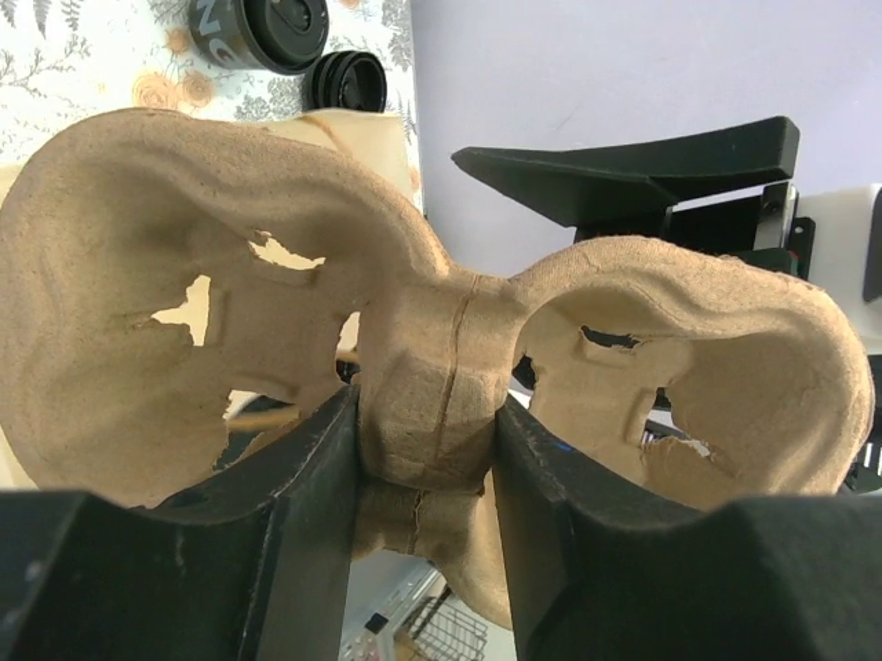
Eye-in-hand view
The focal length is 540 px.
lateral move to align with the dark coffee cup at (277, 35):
left 11.8 centimetres
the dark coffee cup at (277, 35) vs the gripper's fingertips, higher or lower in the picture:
higher
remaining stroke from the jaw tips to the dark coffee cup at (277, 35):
35.6 centimetres
